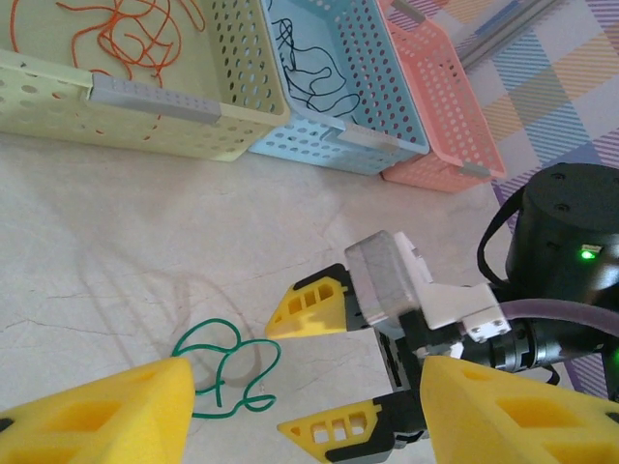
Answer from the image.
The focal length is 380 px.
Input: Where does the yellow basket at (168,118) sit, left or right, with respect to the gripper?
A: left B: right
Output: A
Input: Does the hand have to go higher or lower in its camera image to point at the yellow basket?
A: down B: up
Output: B
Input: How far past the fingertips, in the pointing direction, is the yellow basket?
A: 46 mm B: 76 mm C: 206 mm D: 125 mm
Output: C
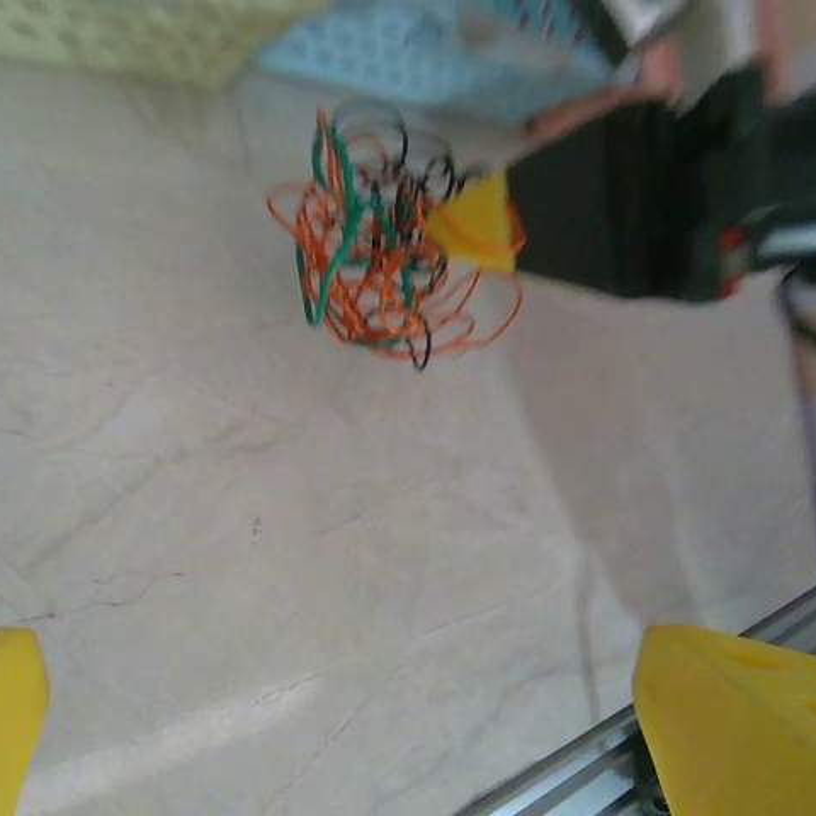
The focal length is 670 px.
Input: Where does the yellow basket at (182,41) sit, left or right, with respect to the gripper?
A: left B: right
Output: A
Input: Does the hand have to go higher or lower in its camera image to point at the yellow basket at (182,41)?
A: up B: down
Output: A
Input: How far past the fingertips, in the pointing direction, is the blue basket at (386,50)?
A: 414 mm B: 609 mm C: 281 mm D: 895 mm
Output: C
